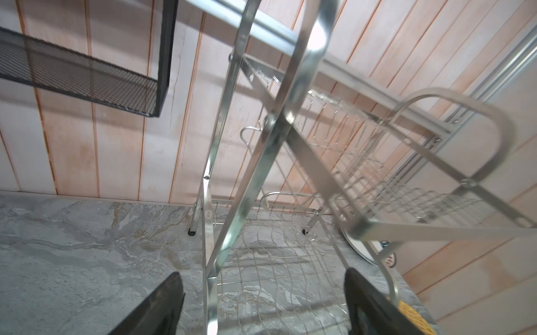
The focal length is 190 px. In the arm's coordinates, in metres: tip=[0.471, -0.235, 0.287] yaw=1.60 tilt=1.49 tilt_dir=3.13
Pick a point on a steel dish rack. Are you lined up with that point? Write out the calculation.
Steel dish rack: pixel (275, 264)
Where the gripper would land if lowered straight down: below the image
Gap right in the image ≈ 0.133 m
Gap up in the image ≈ 0.197 m
Image right, in the arm's axes = (cos(yaw), sin(yaw)) = (cos(1.60), sin(1.60)) = (-0.029, 1.000)
Image up, in the arm's axes = (-sin(yaw), cos(yaw)) = (-1.000, -0.029)
Move = gap right * image right + gap up * image up = 0.133 * (-0.029, 1.000) + 0.197 * (-1.000, -0.029) = (-0.201, 0.127) m
Goal = tip + move = (0.471, -0.235) + (-0.201, 0.127) = (0.270, -0.108) m
Length of the move = sqrt((-0.201)^2 + 0.127^2) = 0.238 m
Lined up (within 0.02 m)? 0.238 >= 0.02, so no
